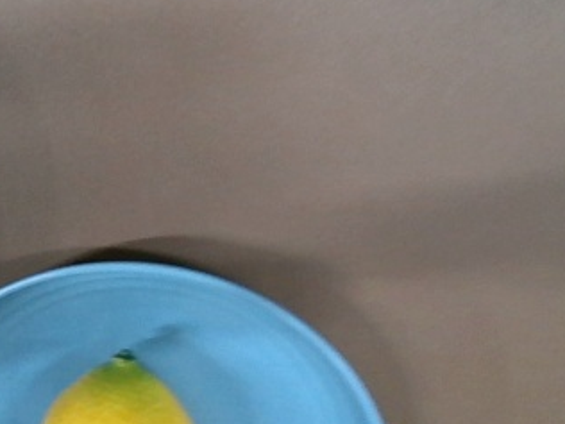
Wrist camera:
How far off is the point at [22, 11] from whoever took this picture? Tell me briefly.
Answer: I'd estimate 23.2 cm.
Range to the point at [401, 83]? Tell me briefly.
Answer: It's roughly 24.7 cm from the lens.
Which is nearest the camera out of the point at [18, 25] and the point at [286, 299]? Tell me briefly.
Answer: The point at [18, 25] is nearer the lens.
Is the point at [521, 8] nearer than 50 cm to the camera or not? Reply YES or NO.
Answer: YES.
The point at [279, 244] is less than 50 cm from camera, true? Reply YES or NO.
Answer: YES.
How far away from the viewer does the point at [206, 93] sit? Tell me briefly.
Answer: 24.5 cm.
